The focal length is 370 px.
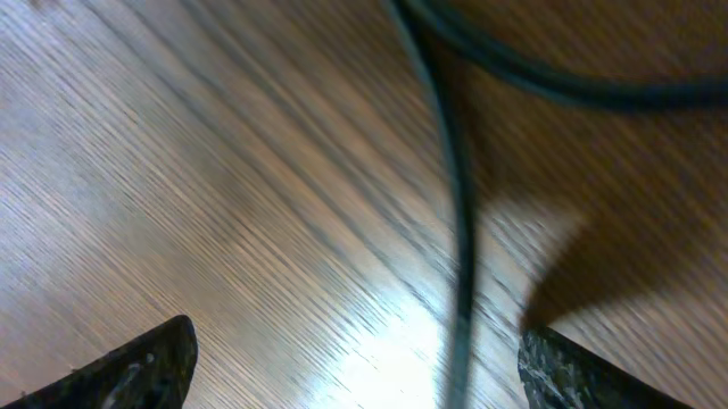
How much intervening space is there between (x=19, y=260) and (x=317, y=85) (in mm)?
138

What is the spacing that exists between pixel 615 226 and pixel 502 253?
2.6cm

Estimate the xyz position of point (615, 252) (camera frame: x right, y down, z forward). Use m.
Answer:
(0.062, 0.012, 0.088)

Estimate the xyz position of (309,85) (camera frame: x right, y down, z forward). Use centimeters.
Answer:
(-1.3, -2.9, 9.2)

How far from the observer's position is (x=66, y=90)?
109 mm

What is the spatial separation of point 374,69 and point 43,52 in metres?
0.098

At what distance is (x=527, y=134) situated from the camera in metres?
0.084

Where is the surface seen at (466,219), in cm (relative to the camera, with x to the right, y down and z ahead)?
(2.7, 0.4, 9.4)

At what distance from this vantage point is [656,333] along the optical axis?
9.3 cm

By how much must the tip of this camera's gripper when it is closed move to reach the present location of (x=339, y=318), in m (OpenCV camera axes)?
(-0.006, 0.001, 0.019)

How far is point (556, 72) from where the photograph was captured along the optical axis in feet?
0.259

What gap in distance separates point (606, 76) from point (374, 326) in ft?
0.285

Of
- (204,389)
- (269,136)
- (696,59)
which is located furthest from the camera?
(204,389)

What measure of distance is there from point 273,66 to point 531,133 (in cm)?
6.4

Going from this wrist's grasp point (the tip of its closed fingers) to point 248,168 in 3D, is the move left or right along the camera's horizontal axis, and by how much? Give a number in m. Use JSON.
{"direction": "left", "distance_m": 0.031}

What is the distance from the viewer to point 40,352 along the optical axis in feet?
0.509

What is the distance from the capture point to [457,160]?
0.090 meters

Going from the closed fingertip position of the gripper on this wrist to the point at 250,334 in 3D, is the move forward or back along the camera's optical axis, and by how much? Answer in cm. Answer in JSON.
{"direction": "forward", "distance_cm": 3.0}

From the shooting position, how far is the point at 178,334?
8.6 centimetres

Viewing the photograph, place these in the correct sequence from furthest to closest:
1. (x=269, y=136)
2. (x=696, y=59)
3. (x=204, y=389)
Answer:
(x=204, y=389) > (x=269, y=136) > (x=696, y=59)

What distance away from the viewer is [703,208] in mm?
81

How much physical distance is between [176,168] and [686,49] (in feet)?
0.415

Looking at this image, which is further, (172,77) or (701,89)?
(172,77)

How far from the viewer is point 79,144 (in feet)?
0.376

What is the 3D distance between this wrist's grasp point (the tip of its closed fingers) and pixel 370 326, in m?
0.018

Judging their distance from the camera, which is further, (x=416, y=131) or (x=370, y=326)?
(x=370, y=326)
